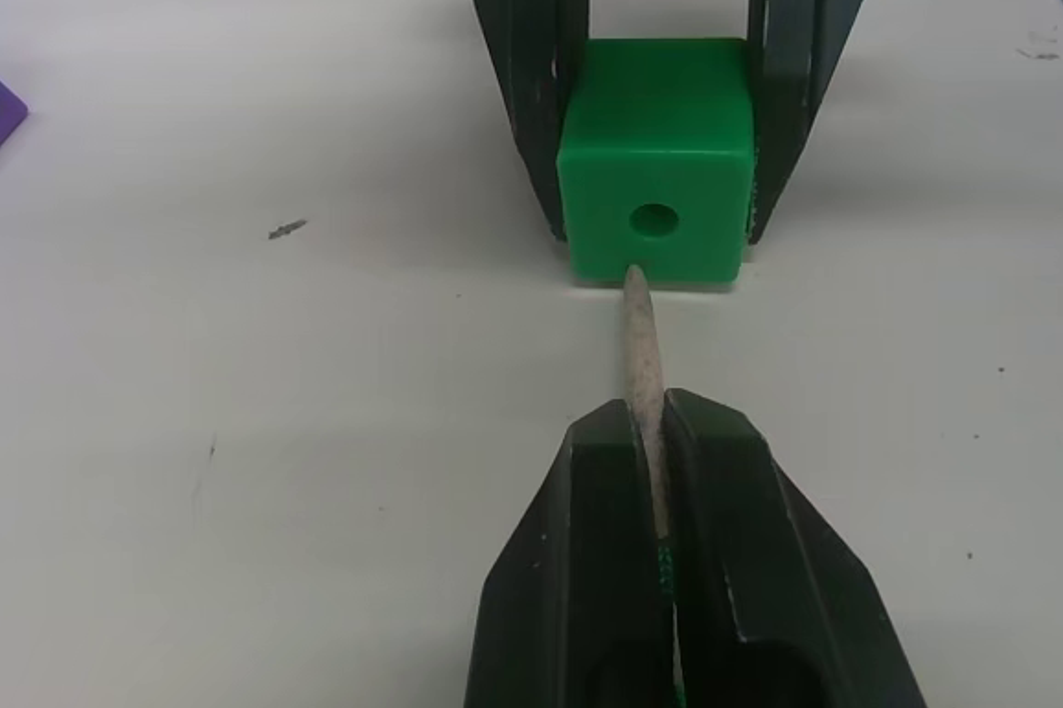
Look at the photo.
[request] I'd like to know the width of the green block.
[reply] 1 in.
